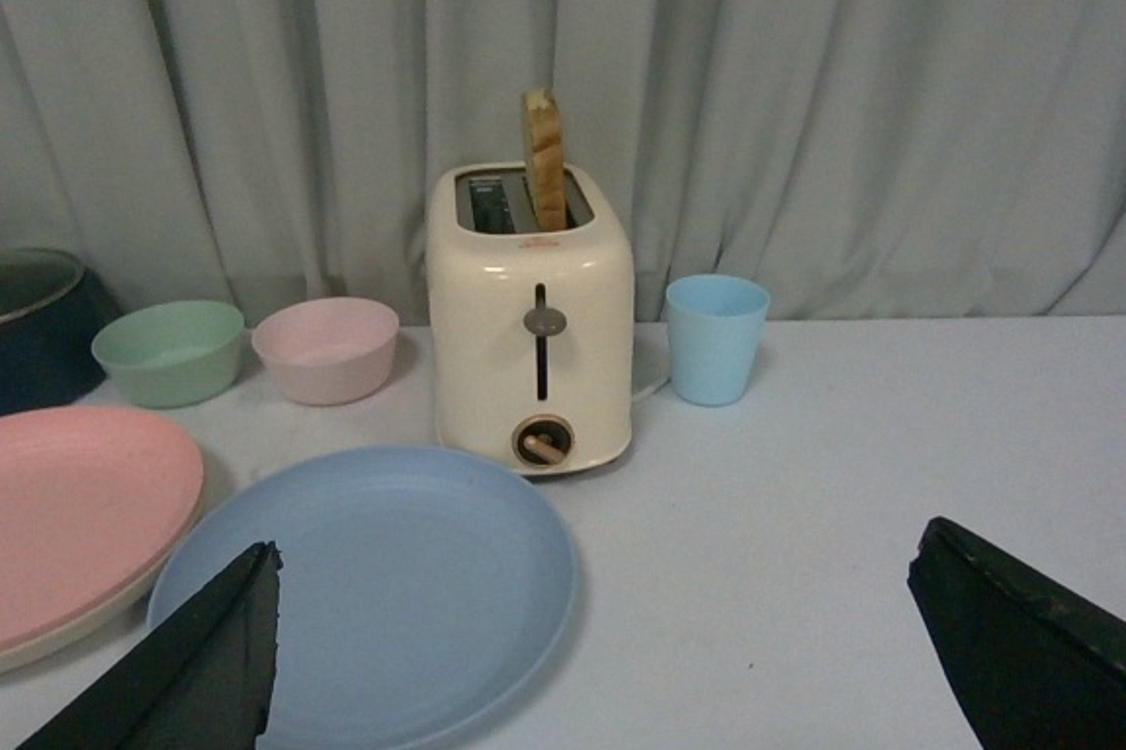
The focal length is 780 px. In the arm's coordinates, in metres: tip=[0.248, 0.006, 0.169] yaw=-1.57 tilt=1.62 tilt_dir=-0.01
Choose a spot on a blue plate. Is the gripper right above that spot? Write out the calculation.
Blue plate: pixel (374, 594)
Going straight down, the gripper lands: below the picture
Offset right in the picture ≈ -0.086 m
Offset up in the picture ≈ 0.249 m
Picture right, in the arm's axes = (cos(yaw), sin(yaw)) = (cos(-1.57), sin(-1.57)) = (0.001, -1.000)
Picture up, in the arm's axes = (-sin(yaw), cos(yaw)) = (1.000, 0.001)
Move = offset right * picture right + offset up * picture up = -0.086 * (0.001, -1.000) + 0.249 * (1.000, 0.001) = (0.249, 0.086) m
Goal = tip + move = (0.248, 0.006) + (0.249, 0.086) = (0.497, 0.092) m
Length of the move = sqrt(0.249^2 + 0.086^2) = 0.263 m
Lined up (within 0.02 m)? 0.263 >= 0.02, so no
